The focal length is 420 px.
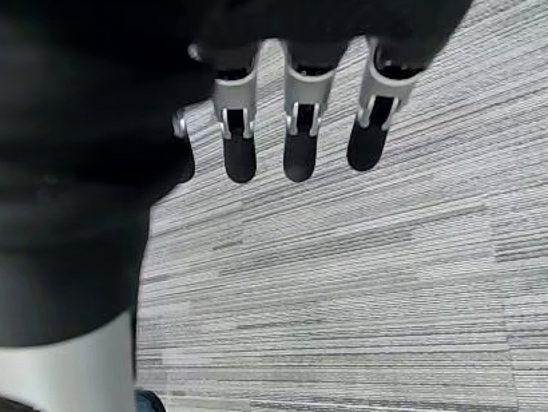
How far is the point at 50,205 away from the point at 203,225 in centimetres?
86.3

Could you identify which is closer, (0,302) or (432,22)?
(0,302)

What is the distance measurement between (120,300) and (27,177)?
0.03m

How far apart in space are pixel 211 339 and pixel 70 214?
0.84 meters

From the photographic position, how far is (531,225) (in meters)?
0.59

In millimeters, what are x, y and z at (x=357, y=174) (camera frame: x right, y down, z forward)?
(137, -50, 734)

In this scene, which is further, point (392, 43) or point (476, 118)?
point (476, 118)

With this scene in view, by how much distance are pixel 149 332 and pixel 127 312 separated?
958 mm

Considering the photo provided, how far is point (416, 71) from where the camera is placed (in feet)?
0.45

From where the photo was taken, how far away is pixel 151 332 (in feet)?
3.12

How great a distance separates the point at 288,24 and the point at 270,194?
741mm

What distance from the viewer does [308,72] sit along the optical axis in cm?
15.2

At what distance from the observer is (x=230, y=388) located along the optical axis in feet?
2.62

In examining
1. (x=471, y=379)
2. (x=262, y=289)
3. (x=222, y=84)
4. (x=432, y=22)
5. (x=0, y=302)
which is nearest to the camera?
(x=0, y=302)

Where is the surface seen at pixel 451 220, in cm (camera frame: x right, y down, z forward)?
(25.3, 2.3, 64.4)

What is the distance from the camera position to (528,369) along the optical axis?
56.1 cm

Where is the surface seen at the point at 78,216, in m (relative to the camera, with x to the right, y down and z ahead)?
(-0.031, 0.001, 0.063)

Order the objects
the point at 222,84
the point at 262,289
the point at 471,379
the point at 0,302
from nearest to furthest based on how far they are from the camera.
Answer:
1. the point at 0,302
2. the point at 222,84
3. the point at 471,379
4. the point at 262,289

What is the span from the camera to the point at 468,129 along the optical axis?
658mm

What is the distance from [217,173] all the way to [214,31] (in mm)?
849

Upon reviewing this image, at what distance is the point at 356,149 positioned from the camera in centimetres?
19.2

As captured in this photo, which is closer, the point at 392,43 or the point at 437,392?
the point at 392,43

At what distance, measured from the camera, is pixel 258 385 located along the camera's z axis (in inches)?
30.17
